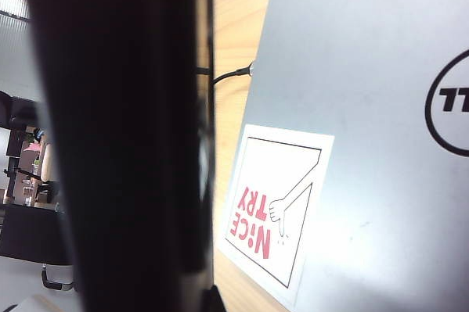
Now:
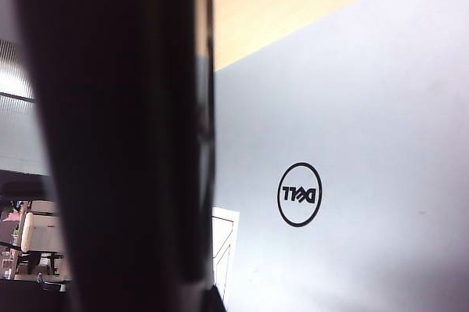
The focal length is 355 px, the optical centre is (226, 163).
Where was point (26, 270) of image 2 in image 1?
[45, 199]
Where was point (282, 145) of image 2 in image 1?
[442, 19]
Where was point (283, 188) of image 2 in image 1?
[440, 91]
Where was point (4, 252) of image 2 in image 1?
[25, 180]
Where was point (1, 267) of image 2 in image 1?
[22, 194]
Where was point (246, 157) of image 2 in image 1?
[353, 52]
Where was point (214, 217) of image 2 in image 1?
[285, 145]
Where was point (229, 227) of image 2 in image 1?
[313, 157]
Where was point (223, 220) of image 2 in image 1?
[301, 149]
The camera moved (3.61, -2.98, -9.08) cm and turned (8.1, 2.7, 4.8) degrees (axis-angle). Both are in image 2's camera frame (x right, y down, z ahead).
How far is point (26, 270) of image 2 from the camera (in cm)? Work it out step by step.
Same point in image 1: (45, 199)
Lens distortion: small
Without the rotation = (45, 199) rotated by (-8.1, -2.7, -4.8) degrees = (24, 269)
Disparity in x = 24 - 26 = -2 px, too small to triangulate
Depth ≈ 483.7 cm
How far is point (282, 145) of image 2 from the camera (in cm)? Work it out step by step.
Same point in image 1: (442, 19)
Lens distortion: small
Without the rotation = (442, 19) rotated by (-8.1, -2.7, -4.8) degrees = (400, 62)
Disparity in x = 400 - 282 = 118 px
Pixels from centre = 400 - 226 = 174 px
Depth = (focal length * move right - pixels from centre * move ahead) / disparity = (355 * 3.61 - 174 * (-9.08)) / 118 = (1281.55 - (-1579.92)) / 118 = 2861.47 / 118 = 24.2 cm
